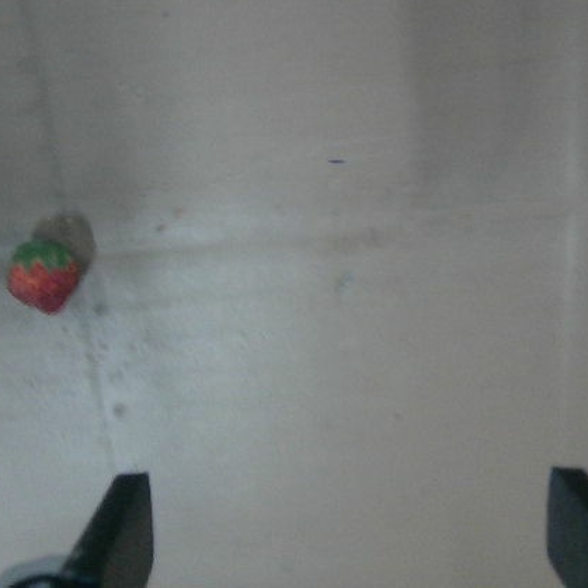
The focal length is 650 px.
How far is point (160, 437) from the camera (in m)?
0.35
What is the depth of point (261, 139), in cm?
30.8
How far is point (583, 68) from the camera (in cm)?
29.8
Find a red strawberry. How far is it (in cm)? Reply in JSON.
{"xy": [44, 278], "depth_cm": 29.8}
